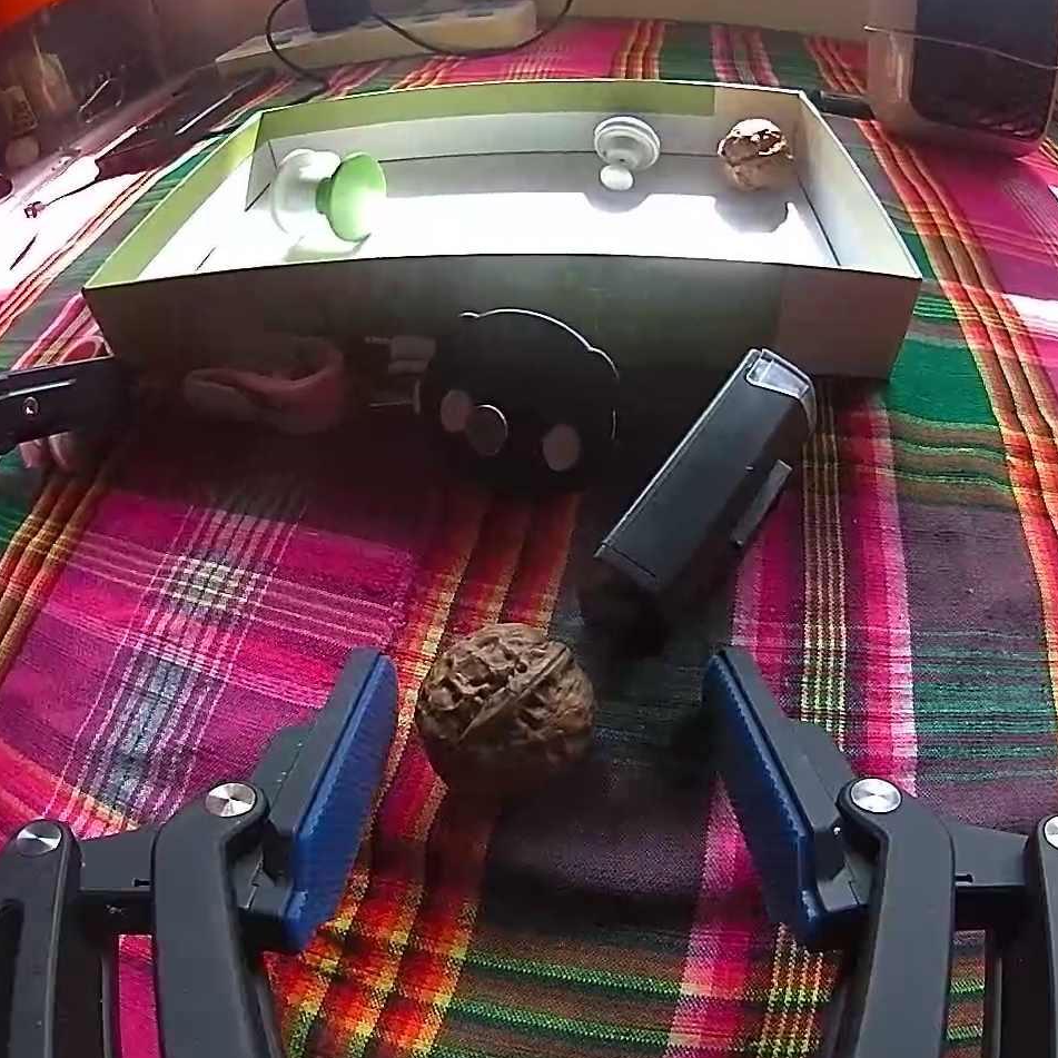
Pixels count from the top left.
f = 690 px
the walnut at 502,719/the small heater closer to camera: walnut
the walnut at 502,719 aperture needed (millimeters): 29
